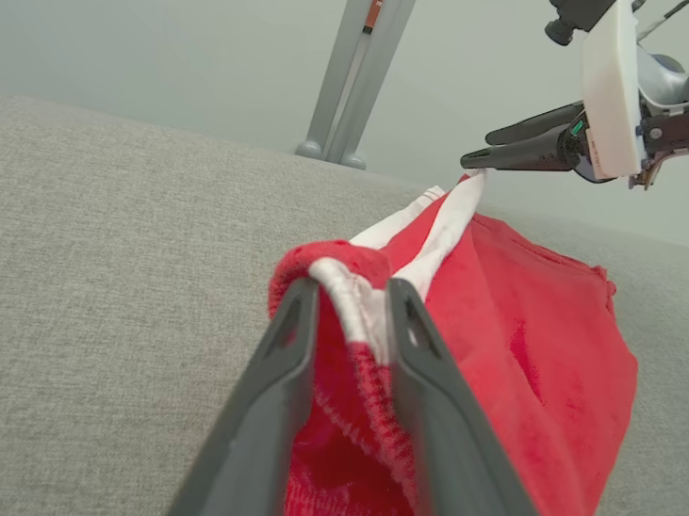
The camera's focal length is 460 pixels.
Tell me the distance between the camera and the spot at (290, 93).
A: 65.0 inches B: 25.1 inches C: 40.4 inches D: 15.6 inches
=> B: 25.1 inches
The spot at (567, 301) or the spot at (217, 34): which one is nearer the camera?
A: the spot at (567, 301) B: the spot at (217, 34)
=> A: the spot at (567, 301)
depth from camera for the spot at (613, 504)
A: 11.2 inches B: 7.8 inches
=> B: 7.8 inches
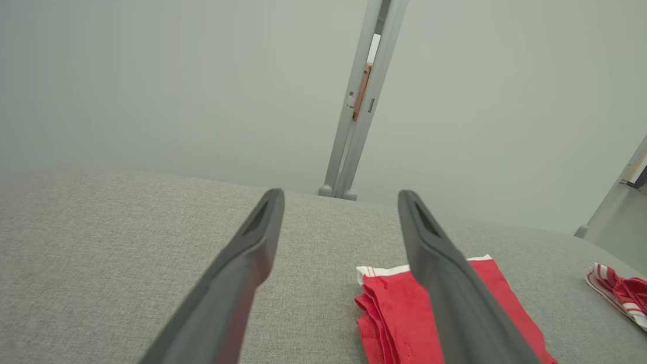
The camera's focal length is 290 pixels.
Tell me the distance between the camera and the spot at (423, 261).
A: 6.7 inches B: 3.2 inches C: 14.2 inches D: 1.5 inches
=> B: 3.2 inches
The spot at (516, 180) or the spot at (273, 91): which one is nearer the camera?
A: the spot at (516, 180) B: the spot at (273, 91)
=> B: the spot at (273, 91)
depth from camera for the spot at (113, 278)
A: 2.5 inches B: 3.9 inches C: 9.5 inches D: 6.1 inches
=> C: 9.5 inches
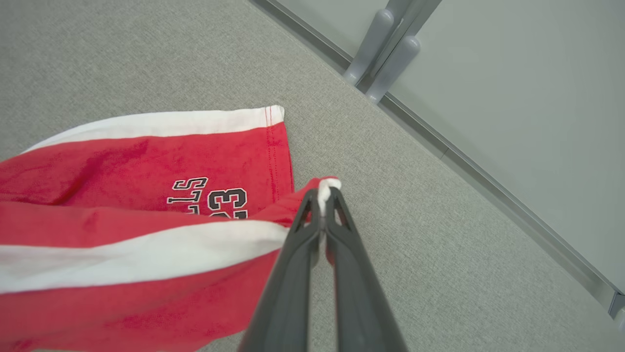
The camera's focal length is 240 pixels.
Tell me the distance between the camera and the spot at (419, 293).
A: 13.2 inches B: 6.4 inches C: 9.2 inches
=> C: 9.2 inches
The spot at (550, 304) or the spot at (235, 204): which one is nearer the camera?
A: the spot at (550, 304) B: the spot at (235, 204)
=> B: the spot at (235, 204)
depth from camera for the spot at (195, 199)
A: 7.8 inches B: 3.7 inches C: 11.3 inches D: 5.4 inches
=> A: 7.8 inches
